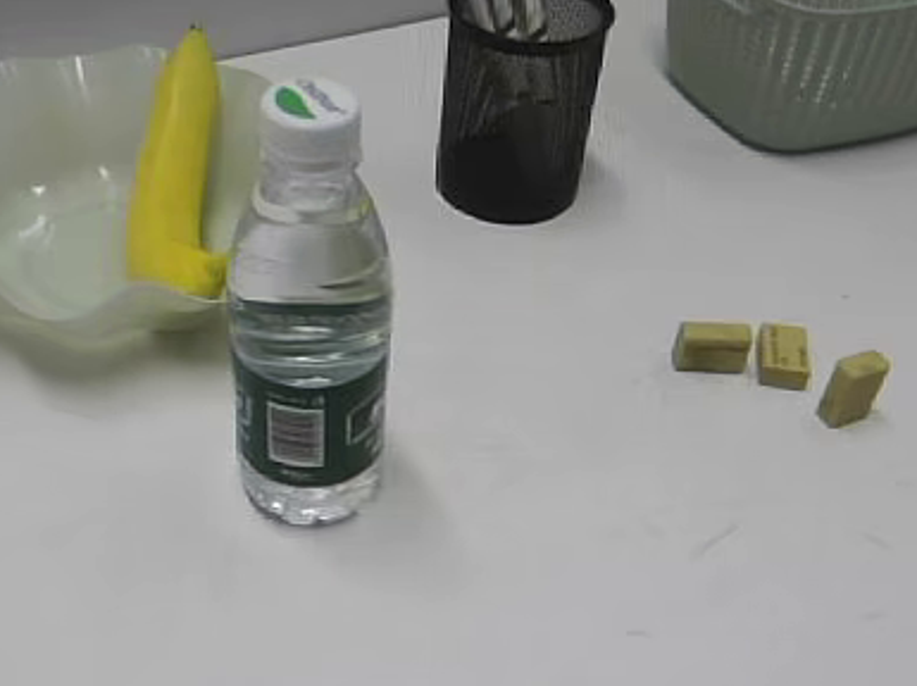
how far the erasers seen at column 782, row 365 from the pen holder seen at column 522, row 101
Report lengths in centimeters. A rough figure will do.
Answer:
18 cm
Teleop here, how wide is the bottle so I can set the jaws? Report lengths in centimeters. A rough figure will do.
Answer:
6 cm
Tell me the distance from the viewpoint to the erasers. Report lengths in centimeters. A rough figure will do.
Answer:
53 cm
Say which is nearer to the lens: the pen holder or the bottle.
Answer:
the bottle
